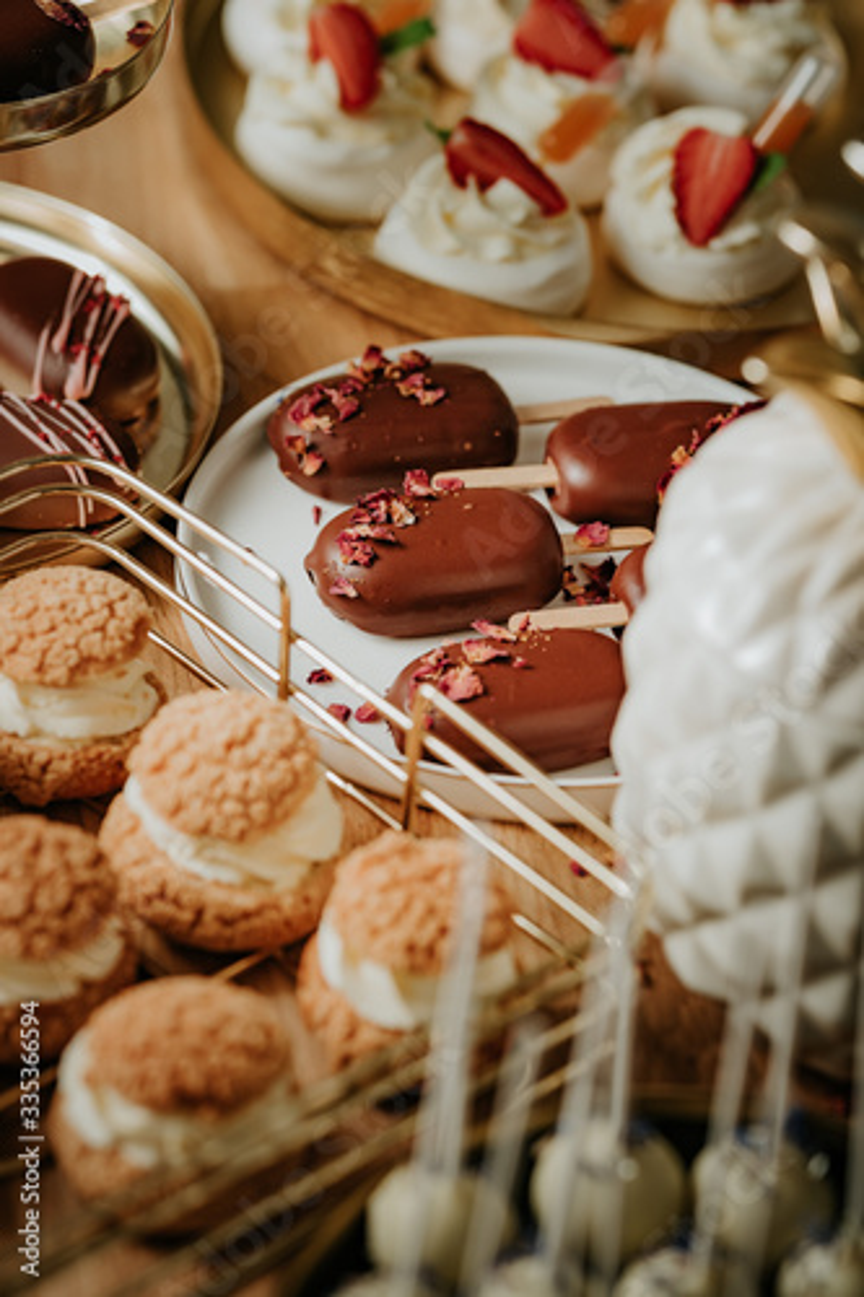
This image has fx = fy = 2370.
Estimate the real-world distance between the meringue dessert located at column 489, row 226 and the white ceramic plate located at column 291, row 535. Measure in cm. ~16.0 centimetres.
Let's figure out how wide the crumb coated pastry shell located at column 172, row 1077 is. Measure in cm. ~5.8 centimetres.
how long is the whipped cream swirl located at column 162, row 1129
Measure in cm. ~4.8 centimetres.
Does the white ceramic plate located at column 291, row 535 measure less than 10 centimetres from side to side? No.
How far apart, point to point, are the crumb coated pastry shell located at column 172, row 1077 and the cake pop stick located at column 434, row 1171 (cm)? ~6.4 centimetres.
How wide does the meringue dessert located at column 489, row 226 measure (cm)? ~7.5 centimetres.
